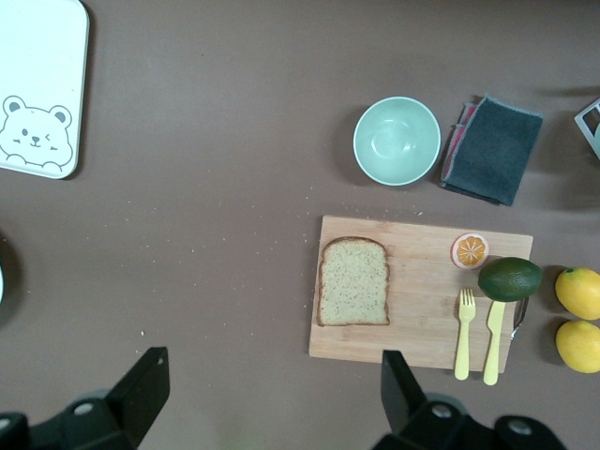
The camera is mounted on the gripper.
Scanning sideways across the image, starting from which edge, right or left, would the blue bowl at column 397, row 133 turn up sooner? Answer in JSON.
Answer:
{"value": "right"}
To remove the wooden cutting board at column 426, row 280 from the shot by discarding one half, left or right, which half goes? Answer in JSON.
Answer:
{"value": "right"}
